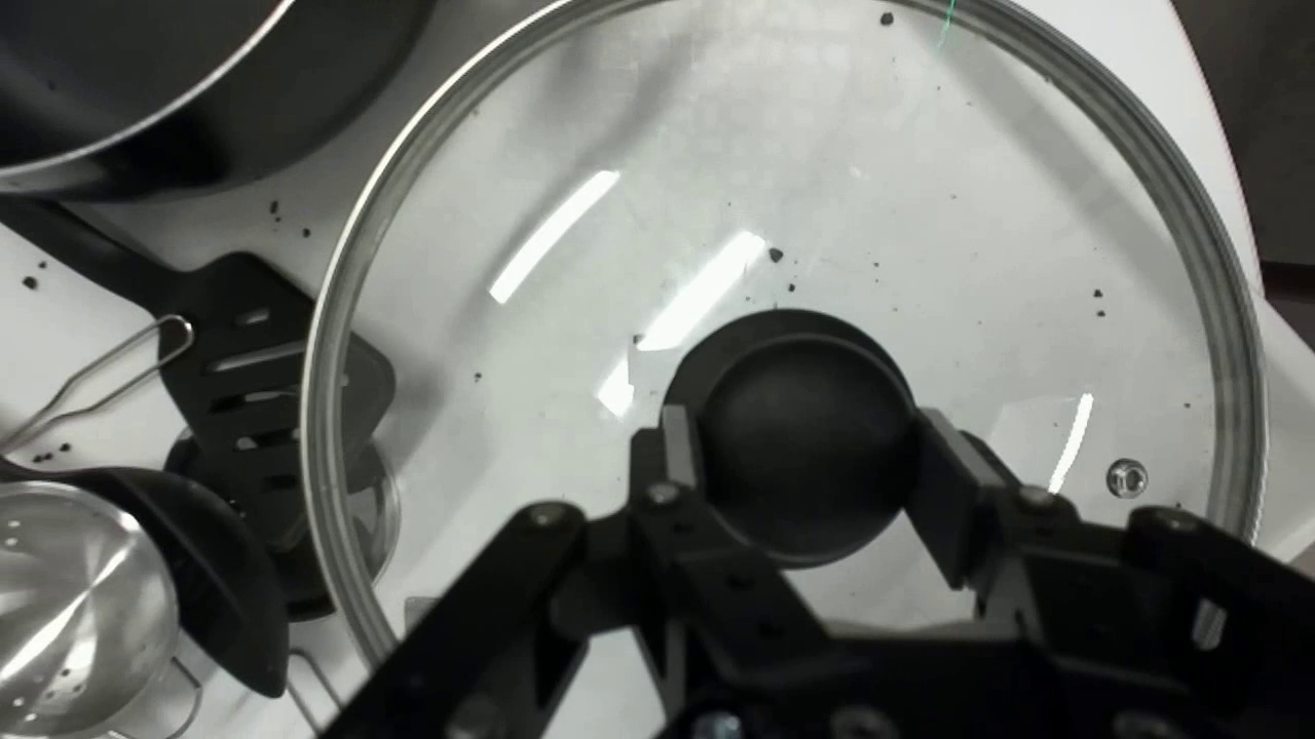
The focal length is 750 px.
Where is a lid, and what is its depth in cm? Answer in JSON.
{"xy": [686, 165], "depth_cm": 29.8}
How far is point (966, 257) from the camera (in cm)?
29.7
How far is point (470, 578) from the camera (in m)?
0.105
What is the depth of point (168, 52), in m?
0.303
